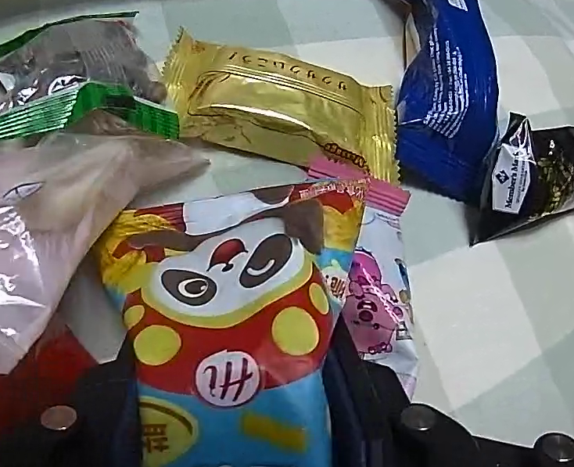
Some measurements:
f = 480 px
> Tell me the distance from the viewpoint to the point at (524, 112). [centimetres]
about 23.4 cm
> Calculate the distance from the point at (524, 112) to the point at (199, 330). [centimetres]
about 21.9 cm
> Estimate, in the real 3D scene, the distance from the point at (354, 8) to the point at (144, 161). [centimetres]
about 15.0 cm
